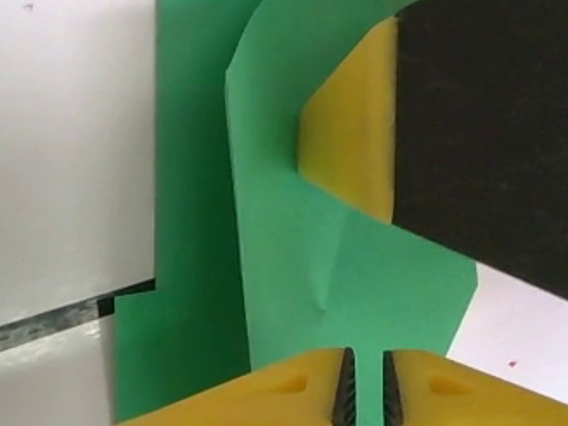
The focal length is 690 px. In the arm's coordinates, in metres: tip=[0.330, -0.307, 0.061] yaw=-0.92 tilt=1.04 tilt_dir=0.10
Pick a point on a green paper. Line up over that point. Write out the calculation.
Green paper: pixel (335, 277)
Where the gripper would land: (187, 381)
Offset right in the picture: about 0.034 m
Offset up in the picture: about 0.023 m
Picture right, in the arm's axes = (cos(yaw), sin(yaw)) = (cos(-0.92), sin(-0.92)) = (0.606, -0.796)
Picture up, in the arm's axes = (-sin(yaw), cos(yaw)) = (0.796, 0.606)
Move = offset right * picture right + offset up * picture up = 0.034 * (0.606, -0.796) + 0.023 * (0.796, 0.606) = (0.039, -0.013) m
Goal = tip + move = (0.330, -0.307) + (0.039, -0.013) = (0.369, -0.320) m
Distance to move = sqrt(0.039^2 + (-0.013)^2) = 0.041 m
Lined up to begin with (within 0.02 m)? 0.041 >= 0.02, so no
